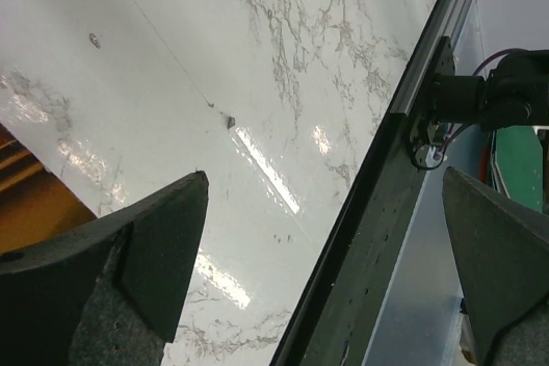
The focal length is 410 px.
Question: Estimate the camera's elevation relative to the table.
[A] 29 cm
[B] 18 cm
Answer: B

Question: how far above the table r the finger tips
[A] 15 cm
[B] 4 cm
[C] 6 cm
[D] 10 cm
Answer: D

